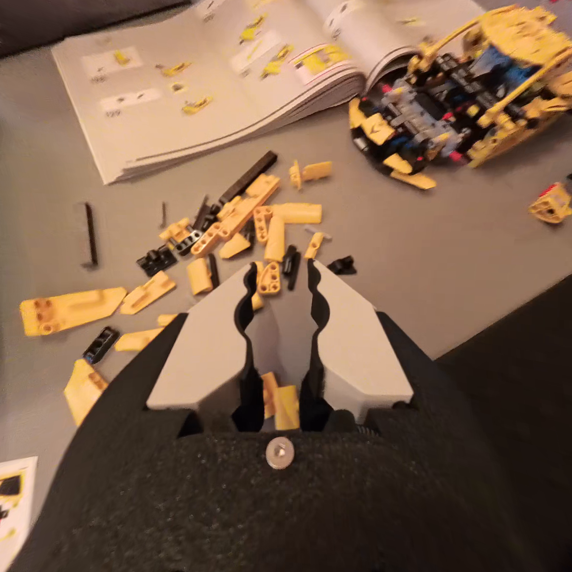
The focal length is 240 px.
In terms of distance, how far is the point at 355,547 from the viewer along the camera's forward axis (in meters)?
0.038

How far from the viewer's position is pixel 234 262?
18.6 cm

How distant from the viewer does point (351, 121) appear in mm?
228

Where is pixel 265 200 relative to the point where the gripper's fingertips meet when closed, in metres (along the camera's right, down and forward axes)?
(-0.017, -0.059, 0.054)

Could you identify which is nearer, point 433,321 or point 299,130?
point 433,321

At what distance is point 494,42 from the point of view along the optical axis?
7.52 inches

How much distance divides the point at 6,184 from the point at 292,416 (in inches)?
11.21

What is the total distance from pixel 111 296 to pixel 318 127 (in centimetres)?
23.7

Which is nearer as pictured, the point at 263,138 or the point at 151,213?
the point at 151,213

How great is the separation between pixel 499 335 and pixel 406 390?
15.5 centimetres

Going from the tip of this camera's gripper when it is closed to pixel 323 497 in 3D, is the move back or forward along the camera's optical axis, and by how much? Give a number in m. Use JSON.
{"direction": "back", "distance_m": 0.109}

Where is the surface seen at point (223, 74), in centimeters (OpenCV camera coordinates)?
(-6.3, -21.5, 24.5)

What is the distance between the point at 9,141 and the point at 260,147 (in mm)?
216

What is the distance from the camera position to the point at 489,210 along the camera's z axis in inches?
8.66

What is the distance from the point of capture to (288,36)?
0.778ft

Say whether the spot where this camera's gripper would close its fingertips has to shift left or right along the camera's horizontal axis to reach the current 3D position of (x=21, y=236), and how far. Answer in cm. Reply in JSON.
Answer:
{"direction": "left", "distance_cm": 19.9}

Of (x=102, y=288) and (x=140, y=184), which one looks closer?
(x=102, y=288)

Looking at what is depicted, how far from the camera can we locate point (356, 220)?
20.7cm

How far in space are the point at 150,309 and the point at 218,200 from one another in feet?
0.337

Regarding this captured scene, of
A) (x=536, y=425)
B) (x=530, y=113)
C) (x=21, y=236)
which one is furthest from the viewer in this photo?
(x=530, y=113)

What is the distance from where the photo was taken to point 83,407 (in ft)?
0.467

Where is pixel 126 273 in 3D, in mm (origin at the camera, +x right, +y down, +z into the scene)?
(-118, -9, 177)

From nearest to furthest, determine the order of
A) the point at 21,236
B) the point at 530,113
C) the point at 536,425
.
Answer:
the point at 536,425 < the point at 21,236 < the point at 530,113

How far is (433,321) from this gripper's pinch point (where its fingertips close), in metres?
0.122

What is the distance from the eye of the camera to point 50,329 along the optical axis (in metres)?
0.154

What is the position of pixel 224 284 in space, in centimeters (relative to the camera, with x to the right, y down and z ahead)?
(-2.8, -0.1, 10.9)

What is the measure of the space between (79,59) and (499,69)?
0.401 m
